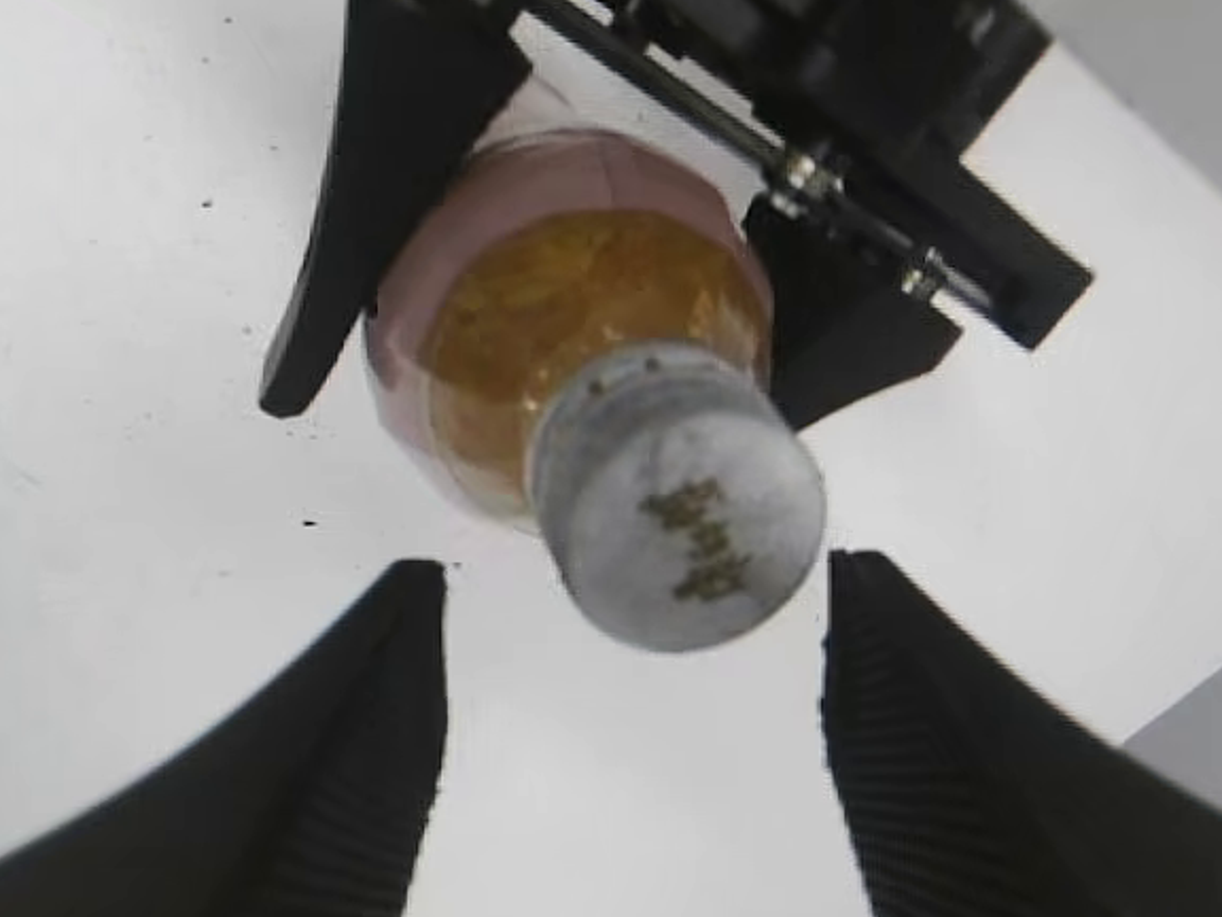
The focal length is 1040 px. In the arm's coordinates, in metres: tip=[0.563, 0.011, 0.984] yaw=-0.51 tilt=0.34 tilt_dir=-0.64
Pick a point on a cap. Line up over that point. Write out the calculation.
Cap: at (682, 510)
Going straight down, the gripper lands at: (388, 194)
Error right in the image ≈ 0.000 m
Error up in the image ≈ 0.025 m (measured in the arm's xy plane; from this camera angle, the point appears below the landing spot)
Image right, in the arm's axes = (cos(yaw), sin(yaw)) = (cos(-0.51), sin(-0.51)) = (0.873, -0.488)
Image up, in the arm's axes = (-sin(yaw), cos(yaw)) = (0.488, 0.873)
Move = error right * image right + error up * image up = 0.000 * (0.873, -0.488) + 0.025 * (0.488, 0.873) = (0.012, 0.022) m
New position = tip + move = (0.563, 0.011) + (0.012, 0.022) = (0.575, 0.033) m
Distance to move = sqrt(0.012^2 + 0.022^2) = 0.025 m
Lined up before moving (within 0.02 m)? 0.025 >= 0.02, so no
